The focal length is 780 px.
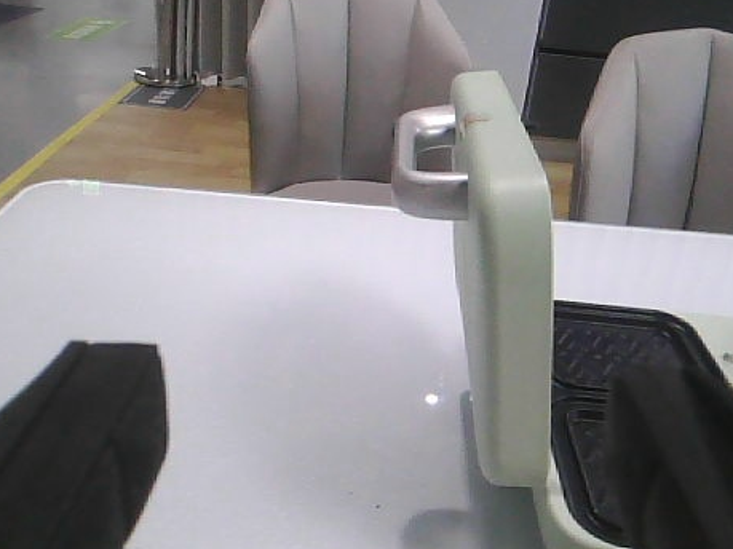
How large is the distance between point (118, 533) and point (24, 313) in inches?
24.07

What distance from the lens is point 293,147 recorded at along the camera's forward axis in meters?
1.68

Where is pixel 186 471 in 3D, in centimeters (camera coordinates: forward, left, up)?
(50.7, 11.3, -12.3)

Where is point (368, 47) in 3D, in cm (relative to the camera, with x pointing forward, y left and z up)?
(168.0, -0.3, 49.5)

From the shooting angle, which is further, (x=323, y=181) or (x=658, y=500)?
(x=323, y=181)

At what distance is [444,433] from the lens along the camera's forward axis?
556 millimetres

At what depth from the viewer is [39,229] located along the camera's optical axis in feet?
2.57

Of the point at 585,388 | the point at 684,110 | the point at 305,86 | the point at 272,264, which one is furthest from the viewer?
the point at 305,86

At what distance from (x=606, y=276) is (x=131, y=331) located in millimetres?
463

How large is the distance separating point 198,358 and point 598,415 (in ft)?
0.99

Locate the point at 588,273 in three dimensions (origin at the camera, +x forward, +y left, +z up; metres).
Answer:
(0.798, -0.228, 0.001)

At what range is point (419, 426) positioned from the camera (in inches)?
22.12

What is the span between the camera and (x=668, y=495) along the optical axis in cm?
8.8

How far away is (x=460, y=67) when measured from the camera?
5.313 ft

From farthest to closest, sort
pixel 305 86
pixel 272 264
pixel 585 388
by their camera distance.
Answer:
pixel 305 86 → pixel 272 264 → pixel 585 388

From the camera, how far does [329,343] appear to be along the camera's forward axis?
649 millimetres

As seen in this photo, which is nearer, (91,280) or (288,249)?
(91,280)

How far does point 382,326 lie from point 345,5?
1174 millimetres

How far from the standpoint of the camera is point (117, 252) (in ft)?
2.47

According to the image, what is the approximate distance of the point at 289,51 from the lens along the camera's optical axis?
5.267ft

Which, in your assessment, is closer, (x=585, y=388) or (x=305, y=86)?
(x=585, y=388)

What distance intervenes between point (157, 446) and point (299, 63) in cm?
160.3

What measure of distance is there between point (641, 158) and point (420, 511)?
101.5 cm
